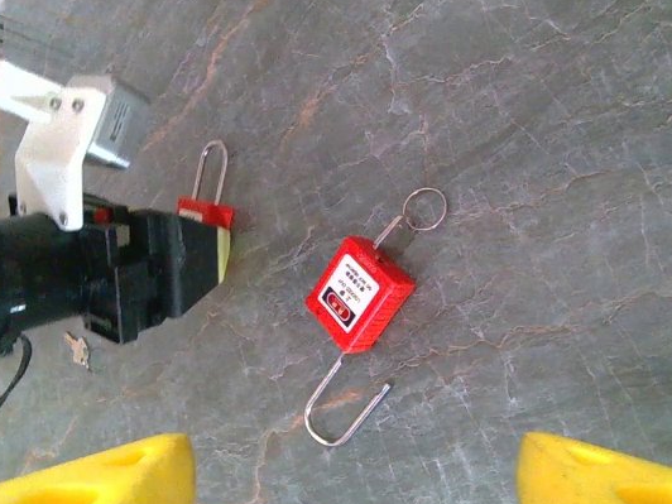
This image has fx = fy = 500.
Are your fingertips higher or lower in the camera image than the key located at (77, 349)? In the camera image, the fingertips appear lower than the key located at (77, 349).
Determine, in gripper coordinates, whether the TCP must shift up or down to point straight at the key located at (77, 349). Move down.
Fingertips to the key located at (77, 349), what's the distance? Something like 442 mm.
